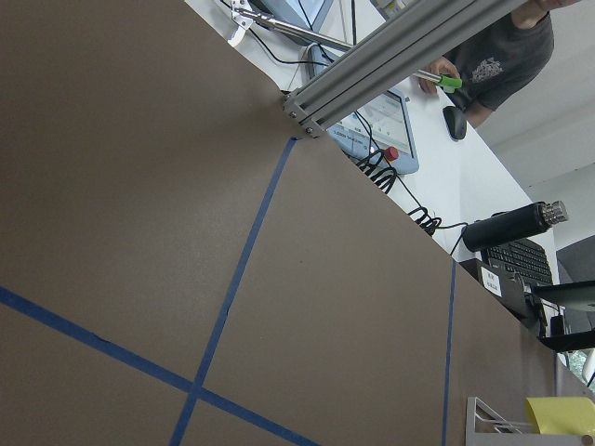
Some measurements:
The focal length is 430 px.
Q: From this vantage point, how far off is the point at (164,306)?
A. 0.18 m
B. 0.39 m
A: B.
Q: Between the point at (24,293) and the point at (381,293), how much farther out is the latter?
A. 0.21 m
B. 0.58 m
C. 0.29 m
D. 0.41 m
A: C.
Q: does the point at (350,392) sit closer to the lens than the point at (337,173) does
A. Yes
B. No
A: A.
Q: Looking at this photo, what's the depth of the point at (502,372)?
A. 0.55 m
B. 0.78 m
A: B.
